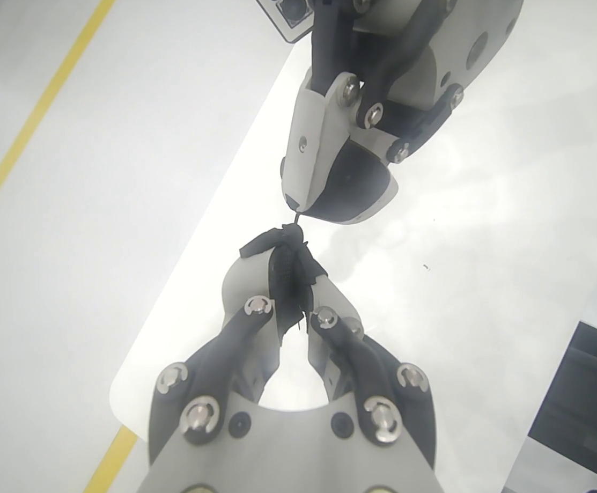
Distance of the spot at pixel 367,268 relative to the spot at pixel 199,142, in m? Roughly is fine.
1.21 m

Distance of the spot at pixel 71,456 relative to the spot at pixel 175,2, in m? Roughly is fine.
2.44 m

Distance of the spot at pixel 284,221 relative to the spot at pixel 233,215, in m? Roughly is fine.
0.10 m

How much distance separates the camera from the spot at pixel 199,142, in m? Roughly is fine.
1.25 m

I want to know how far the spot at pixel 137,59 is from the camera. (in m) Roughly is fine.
1.39 m

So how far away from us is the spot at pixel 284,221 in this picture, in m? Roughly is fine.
0.42 m

